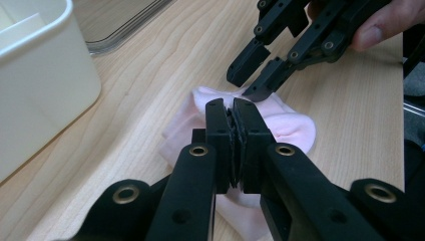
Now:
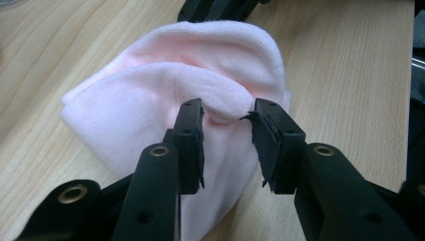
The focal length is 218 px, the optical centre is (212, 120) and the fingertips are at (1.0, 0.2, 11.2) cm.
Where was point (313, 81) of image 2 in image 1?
[330, 121]
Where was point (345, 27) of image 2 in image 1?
[352, 82]
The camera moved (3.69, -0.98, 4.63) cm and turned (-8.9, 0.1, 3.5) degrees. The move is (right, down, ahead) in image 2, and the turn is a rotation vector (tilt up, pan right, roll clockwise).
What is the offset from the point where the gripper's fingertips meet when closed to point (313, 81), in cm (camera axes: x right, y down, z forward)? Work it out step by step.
Same point in image 1: (330, 121)
Lens distortion: small
Without the rotation = (330, 121) rotated by (8.9, -0.1, -3.5) degrees = (330, 80)
Parallax in x = 330 - 313 = 17 px
Pixels from centre = 330 - 212 = 118 px
Depth = (focal length × move right - pixels from centre × move ahead) / parallax = (218 × 3.69 - 118 × 4.63) / 17 = (804.42 - 546.34) / 17 = 258.08 / 17 = 15.2 cm
Right of the camera = (x - centre x) × depth / focal length = (313 - 212) × 15.2 / 218 = 7.0 cm
Down from the camera = (y - centre y) × depth / focal length = (81 - 120) × 15.2 / 218 = -2.7 cm
From the fingertips = (right, down, depth) - fingertips = (7.0, -2.7, 15.2) - (1.0, 0.2, 11.2) = (6.0, -2.9, 4.0) cm
Is that point where the fingertips would close? no
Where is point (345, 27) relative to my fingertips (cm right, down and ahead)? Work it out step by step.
Same point in image 1: (352, 82)
Lens distortion: small
Without the rotation = (352, 82) rotated by (8.9, -0.1, -3.5) degrees = (354, 37)
Parallax in y = 37 - 27 = 10 px
Pixels from centre = 37 - 120 = -83 px
Depth = (focal length × move down - pixels from centre × move ahead) / parallax = (218 × (-0.98) - (-83) × 4.63) / 10 = (-213.64 - (-384.29)) / 10 = 170.65 / 10 = 17.1 cm
Right of the camera = (x - centre x) × depth / focal length = (345 - 212) × 17.1 / 218 = 10.4 cm
Down from the camera = (y - centre y) × depth / focal length = (27 - 120) × 17.1 / 218 = -7.3 cm
From the fingertips = (right, down, depth) - fingertips = (10.4, -7.3, 17.1) - (1.0, 0.2, 11.2) = (9.4, -7.5, 5.9) cm
Is that point where the fingertips would close? no
